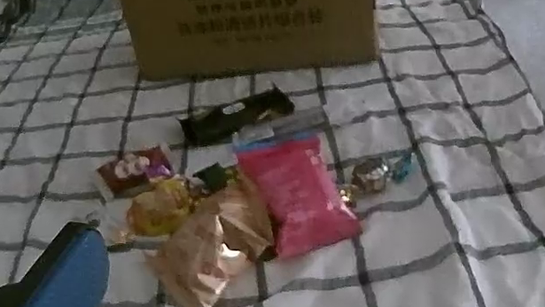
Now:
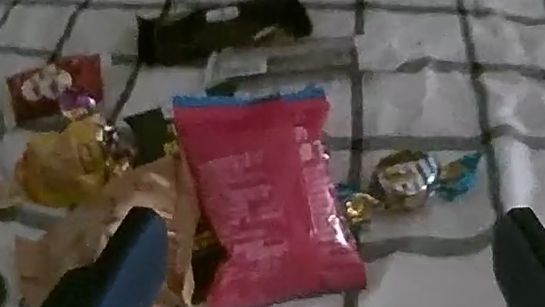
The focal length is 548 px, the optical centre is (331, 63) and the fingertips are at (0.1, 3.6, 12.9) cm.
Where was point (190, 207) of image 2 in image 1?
[259, 199]
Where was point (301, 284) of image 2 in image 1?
[326, 236]
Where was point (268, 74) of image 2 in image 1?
[275, 136]
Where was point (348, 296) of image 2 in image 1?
[354, 238]
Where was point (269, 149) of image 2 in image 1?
[294, 162]
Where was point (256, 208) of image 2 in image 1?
[294, 192]
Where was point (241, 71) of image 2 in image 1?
[258, 137]
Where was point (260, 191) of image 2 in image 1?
[295, 183]
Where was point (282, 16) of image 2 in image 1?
[273, 102]
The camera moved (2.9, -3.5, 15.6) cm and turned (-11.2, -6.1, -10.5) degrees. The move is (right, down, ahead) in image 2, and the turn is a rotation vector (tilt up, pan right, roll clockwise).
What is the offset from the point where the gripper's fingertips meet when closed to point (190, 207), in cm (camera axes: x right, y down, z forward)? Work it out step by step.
Same point in image 1: (259, 199)
Lens distortion: small
Corrected for the turn = (259, 199) rotated by (11.2, 6.1, 10.5) degrees = (306, 79)
Disparity in y = 79 - 207 = -128 px
Pixels from centre = 79 - 63 = 16 px
Depth = (focal length * move down - pixels from centre * move ahead) / disparity = (548 * (-3.5) - 16 * 15.6) / (-128) = (-1918 - 249.6) / (-128) = -2167.6 / (-128) = 16.9 cm
Right of the camera ≈ -4.6 cm
Down from the camera ≈ 4.7 cm
Offset = (right, down, depth) - fingertips = (-4.6, 4.7, 16.9) - (0.1, 3.6, 12.9) = (-4.7, 1.1, 4.0) cm
Between the fingers? no
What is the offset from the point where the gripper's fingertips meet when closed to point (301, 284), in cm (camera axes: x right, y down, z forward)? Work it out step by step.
Same point in image 1: (326, 236)
Lens distortion: significant, but it mostly cancels in the depth
Corrected for the turn = (326, 236) rotated by (11.2, 6.1, 10.5) degrees = (363, 126)
Disparity in y = 126 - 284 = -158 px
Pixels from centre = 126 - 63 = 63 px
Depth = (focal length * move down - pixels from centre * move ahead) / disparity = (548 * (-3.5) - 63 * 15.6) / (-158) = (-1918 - 982.8) / (-158) = -2900.8 / (-158) = 18.4 cm
Right of the camera ≈ -1.1 cm
Down from the camera ≈ 7.8 cm
Offset = (right, down, depth) - fingertips = (-1.1, 7.8, 18.4) - (0.1, 3.6, 12.9) = (-1.2, 4.2, 5.5) cm
Between the fingers? no
